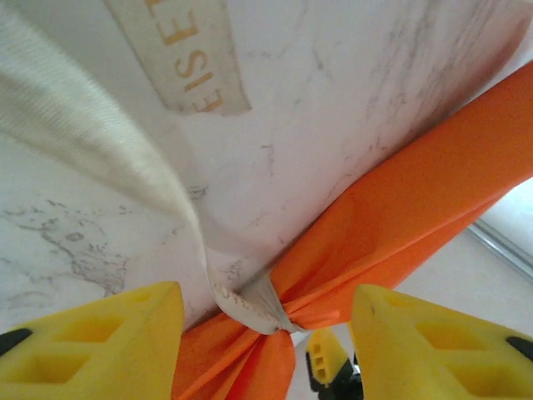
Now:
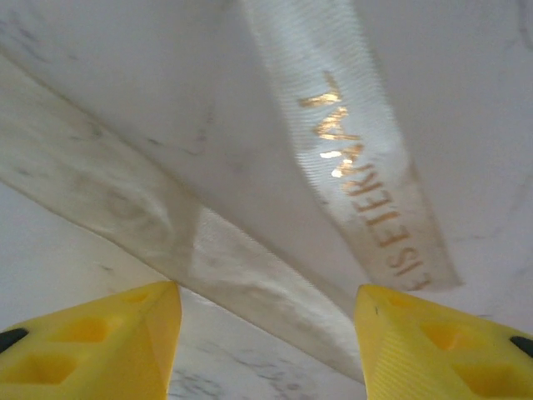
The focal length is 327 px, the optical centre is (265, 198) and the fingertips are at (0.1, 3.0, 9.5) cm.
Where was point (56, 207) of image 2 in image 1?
out of view
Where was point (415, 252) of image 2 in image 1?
[206, 57]
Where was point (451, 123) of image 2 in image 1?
out of view
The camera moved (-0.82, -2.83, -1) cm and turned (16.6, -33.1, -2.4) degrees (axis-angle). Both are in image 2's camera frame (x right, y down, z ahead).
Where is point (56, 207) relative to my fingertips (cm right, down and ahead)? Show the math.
Same point in image 1: out of view, so can't triangulate
Estimated depth ≈ 7.6 cm
Right of the camera = (x - centre x) * depth / focal length = (56 - 265) * 7.6 / 327 = -4.9 cm
Down from the camera = (y - centre y) * depth / focal length = (207 - 198) * 7.6 / 327 = 0.2 cm
Offset = (right, down, depth) - fingertips = (-4.9, 0.2, 7.6) - (0.1, 3.0, 9.5) = (-5.0, -2.8, -1.9) cm
If I closed now, would that point be between the fingertips? no
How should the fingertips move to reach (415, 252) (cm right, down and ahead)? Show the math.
Same point in image 1: (206, 57)
Lens distortion: small
With the camera's turn undone = (206, 57) rotated by (-16.6, 33.1, 2.4) degrees = (405, 158)
Shift in y = 158 - 252 = -94 px
Pixels from centre = 158 - 198 = -40 px
Depth = (focal length * move down - pixels from centre * move ahead) / shift = (327 * (-2.83) - (-40) * (-1)) / (-94) = (-925.41 - 40) / (-94) = -965.41 / (-94) = 10.3 cm
Right of the camera = (x - centre x) * depth / focal length = (415 - 265) * 10.3 / 327 = 4.7 cm
Down from the camera = (y - centre y) * depth / focal length = (252 - 198) * 10.3 / 327 = 1.7 cm
Offset = (right, down, depth) - fingertips = (4.7, 1.7, 10.3) - (0.1, 3.0, 9.5) = (4.6, -1.3, 0.8) cm
If I closed now, would that point be between the fingertips? maybe
